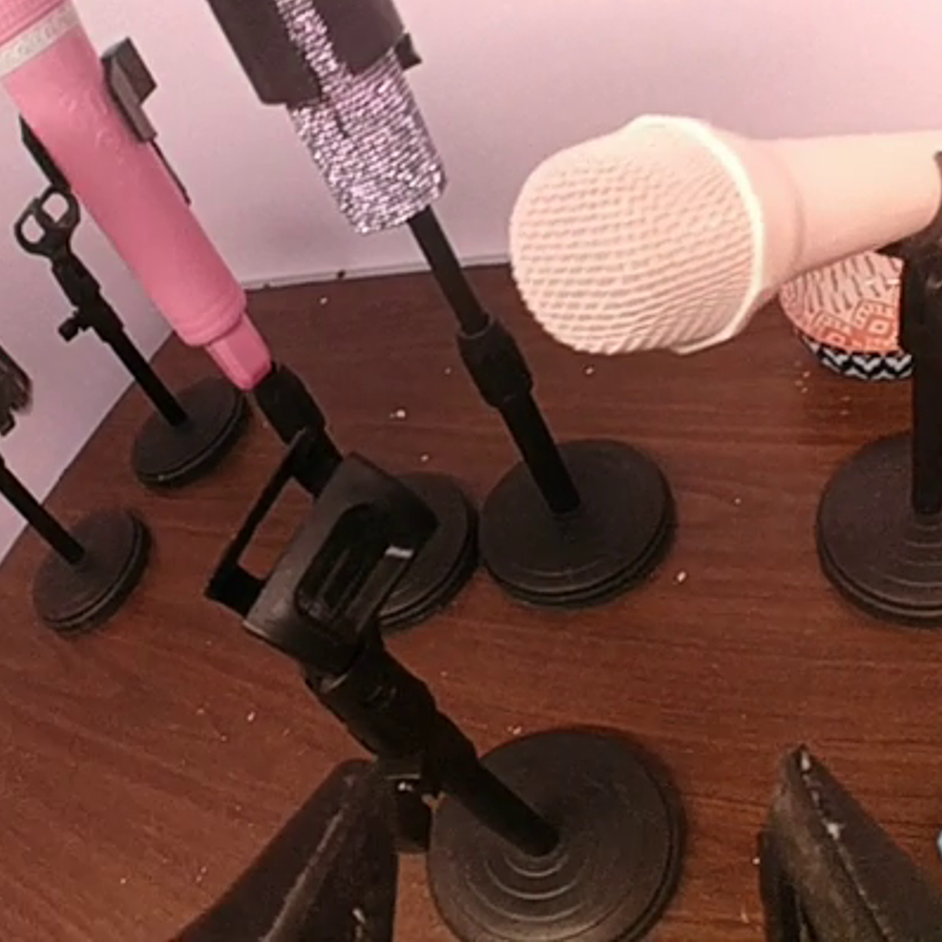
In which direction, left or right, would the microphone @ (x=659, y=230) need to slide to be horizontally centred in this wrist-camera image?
left
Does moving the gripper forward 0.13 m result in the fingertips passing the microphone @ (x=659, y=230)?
yes
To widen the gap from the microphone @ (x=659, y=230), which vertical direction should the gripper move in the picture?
down
